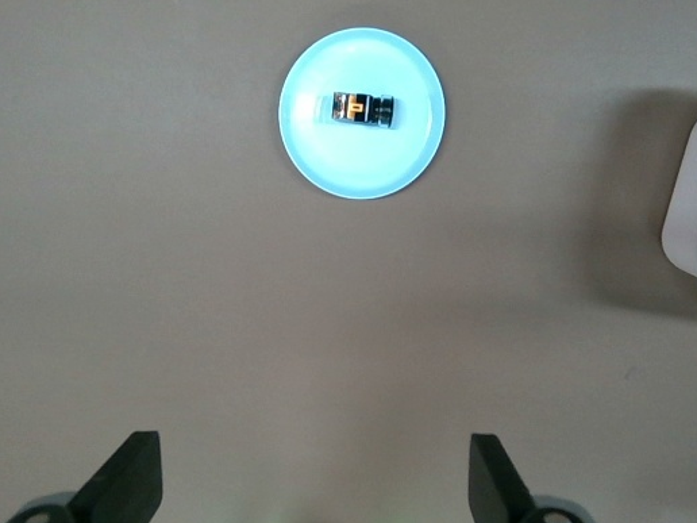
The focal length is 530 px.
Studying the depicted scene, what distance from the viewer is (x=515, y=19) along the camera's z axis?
57.5 cm

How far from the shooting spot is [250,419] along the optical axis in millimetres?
687

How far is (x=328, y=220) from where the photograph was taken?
0.63 meters

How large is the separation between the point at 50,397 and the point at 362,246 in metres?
0.46

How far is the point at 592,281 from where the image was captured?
0.63m

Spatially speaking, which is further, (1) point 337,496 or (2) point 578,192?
(1) point 337,496

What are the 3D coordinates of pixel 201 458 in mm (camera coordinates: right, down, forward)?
(-198, 266, 702)

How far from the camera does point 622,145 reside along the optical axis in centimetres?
59.8

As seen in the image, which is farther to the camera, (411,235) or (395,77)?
(411,235)

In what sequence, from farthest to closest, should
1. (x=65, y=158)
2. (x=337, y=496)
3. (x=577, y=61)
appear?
(x=337, y=496) → (x=65, y=158) → (x=577, y=61)

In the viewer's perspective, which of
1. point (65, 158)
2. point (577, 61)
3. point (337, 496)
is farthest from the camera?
point (337, 496)

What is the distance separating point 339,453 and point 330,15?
21.26 inches

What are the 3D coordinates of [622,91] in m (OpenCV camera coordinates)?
(0.308, -0.192, 0.586)

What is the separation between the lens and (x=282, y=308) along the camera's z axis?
0.65 m

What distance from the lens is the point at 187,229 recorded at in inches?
25.10

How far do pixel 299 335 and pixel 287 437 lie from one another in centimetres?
14.3

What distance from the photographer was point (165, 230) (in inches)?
25.15

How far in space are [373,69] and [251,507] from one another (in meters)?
0.59

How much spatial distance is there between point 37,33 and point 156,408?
1.566 ft

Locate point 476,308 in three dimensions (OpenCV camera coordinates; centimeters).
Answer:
(15.7, 5.8, 64.5)

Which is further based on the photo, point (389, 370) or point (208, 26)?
point (389, 370)

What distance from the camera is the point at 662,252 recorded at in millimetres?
622

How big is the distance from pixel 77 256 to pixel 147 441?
57.9 centimetres
